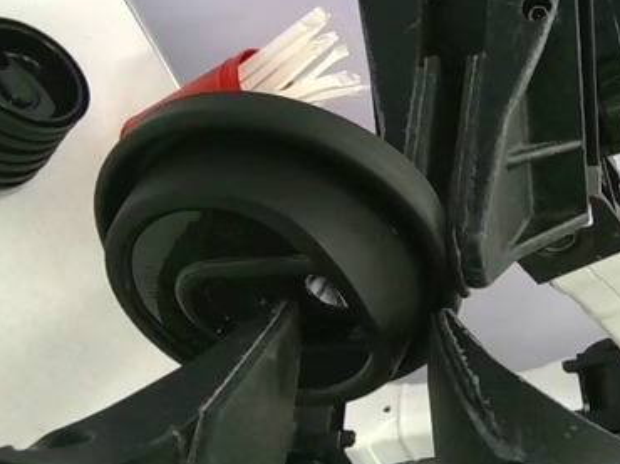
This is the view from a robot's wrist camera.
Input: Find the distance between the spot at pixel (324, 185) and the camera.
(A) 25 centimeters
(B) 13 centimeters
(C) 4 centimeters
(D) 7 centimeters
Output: B
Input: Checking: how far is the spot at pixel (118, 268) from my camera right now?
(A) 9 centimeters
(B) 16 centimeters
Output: B
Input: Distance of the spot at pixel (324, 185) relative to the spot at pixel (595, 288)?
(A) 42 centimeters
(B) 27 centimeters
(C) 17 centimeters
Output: B
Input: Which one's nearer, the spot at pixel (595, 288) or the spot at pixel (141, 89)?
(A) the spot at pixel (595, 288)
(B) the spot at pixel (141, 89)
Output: A
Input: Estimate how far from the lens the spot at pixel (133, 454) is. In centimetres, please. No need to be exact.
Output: 7 centimeters
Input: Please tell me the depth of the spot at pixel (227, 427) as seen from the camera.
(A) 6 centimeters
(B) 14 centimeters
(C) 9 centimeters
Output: C
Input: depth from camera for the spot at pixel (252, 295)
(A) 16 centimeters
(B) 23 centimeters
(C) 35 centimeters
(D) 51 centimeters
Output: A
